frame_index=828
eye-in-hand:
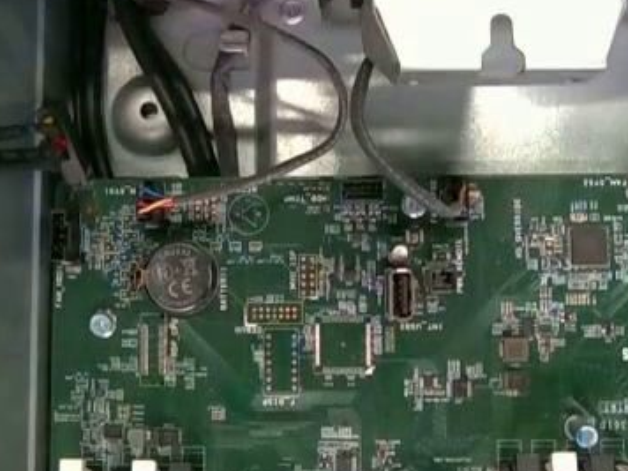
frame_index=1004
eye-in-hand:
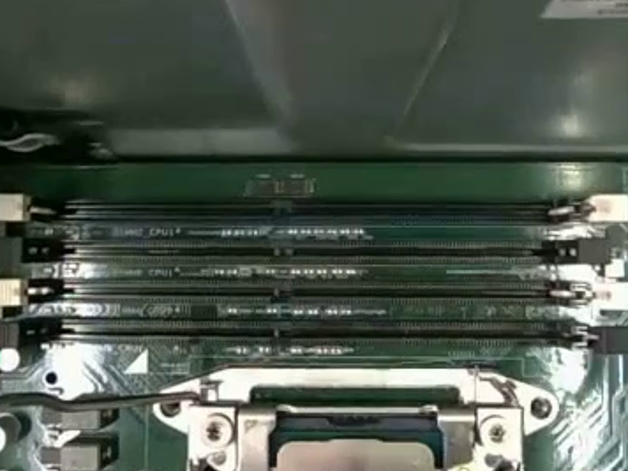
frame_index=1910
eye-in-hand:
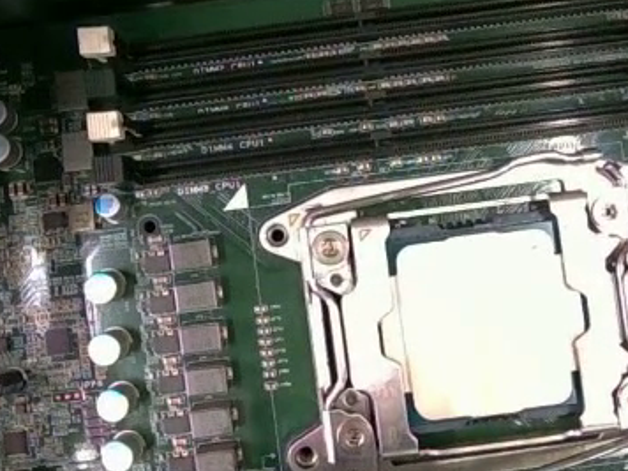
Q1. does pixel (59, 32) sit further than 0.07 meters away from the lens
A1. yes

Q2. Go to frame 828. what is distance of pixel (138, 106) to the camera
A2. about 0.228 meters

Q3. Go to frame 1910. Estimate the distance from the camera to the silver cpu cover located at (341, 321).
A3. about 0.172 meters

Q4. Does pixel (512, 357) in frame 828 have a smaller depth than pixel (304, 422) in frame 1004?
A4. no

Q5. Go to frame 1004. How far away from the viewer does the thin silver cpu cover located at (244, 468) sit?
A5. about 0.171 meters

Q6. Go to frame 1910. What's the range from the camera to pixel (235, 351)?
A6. about 0.176 meters

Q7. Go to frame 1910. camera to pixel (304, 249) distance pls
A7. about 0.173 meters

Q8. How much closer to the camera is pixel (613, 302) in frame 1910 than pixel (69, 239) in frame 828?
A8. 0.033 meters

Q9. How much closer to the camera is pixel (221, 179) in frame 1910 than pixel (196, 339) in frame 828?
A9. 0.033 meters

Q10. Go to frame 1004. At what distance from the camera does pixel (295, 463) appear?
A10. about 0.170 meters

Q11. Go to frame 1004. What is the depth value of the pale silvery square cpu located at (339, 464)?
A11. about 0.171 meters

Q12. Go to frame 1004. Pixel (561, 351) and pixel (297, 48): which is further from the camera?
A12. pixel (561, 351)

